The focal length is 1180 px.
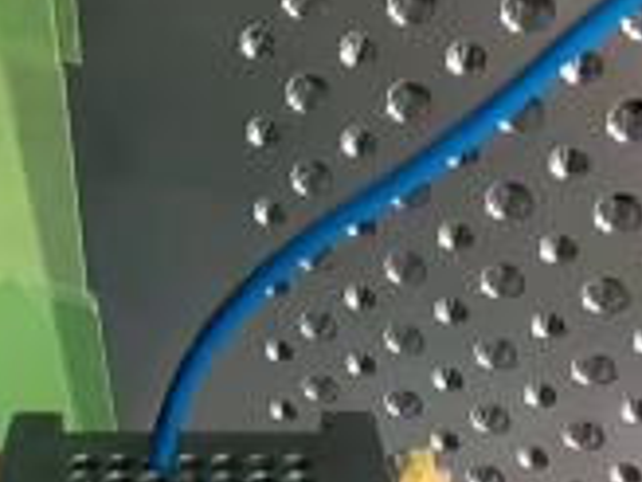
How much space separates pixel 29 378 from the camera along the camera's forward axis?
0.319 metres

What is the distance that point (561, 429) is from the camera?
0.275 meters

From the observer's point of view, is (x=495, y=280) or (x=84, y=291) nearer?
(x=495, y=280)

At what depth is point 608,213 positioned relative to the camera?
0.241 m

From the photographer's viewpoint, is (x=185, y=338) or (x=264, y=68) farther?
(x=185, y=338)

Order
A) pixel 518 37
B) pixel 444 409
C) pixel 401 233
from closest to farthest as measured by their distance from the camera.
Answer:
pixel 518 37, pixel 401 233, pixel 444 409

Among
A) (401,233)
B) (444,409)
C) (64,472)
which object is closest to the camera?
(64,472)

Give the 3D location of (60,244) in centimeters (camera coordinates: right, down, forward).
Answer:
(-6.4, 0.1, 28.5)

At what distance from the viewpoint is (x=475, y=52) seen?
22.9 cm

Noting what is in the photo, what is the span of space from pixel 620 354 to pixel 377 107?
0.075 metres

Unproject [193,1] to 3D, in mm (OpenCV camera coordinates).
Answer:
(-25, -47, 236)

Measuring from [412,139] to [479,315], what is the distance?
1.78 inches

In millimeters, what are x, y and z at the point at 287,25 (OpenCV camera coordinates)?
(-7, -42, 233)

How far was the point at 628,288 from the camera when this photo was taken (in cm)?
24.8

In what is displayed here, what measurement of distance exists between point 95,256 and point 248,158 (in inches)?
2.11

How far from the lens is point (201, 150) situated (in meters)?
0.257

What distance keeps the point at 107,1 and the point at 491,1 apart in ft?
0.250

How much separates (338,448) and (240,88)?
131 mm

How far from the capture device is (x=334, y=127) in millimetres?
244

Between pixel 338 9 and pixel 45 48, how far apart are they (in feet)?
0.217

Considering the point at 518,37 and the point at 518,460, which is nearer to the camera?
the point at 518,37

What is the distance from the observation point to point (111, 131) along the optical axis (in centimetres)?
26.0

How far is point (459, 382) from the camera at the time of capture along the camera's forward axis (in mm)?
277
